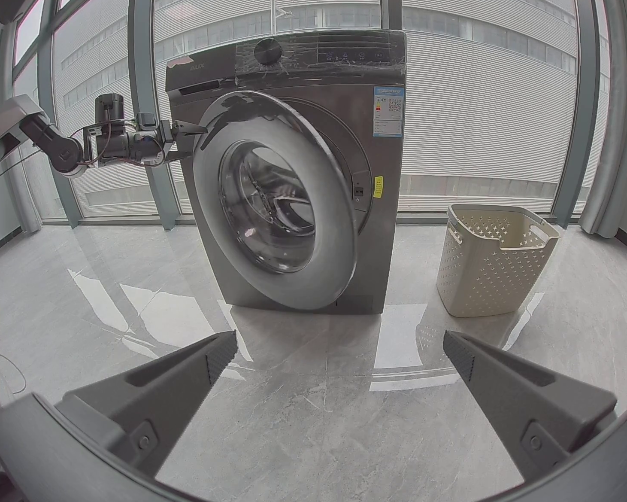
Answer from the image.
Prompt: Give me the range from the camera to the spot at (262, 198). A rough figure will do.
Response: Depth: 59 cm.

Prompt: By how much does the camera's distance to the laundry basket at (497, 262) exceed its distance to the spot at (361, 54)? A rough figure will do.
Response: 21 cm more distance.

Prompt: What's the range from the camera to the spot at (226, 131)? A rough figure will do.
Response: Close to 45 cm.

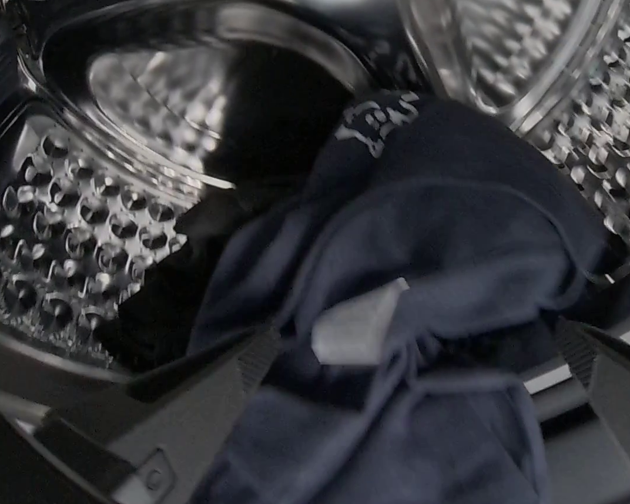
Prompt: Give me the range from the camera to the spot at (142, 86). A rough figure will do.
Response: Depth: 22 cm.

Prompt: By how much does the camera's distance to the spot at (162, 221) exceed its distance to the spot at (284, 113)? A rough figure will do.
Response: 5 cm more distance.

Prompt: What's the range from the camera to the spot at (179, 2)? A rough figure will do.
Response: Close to 15 cm.

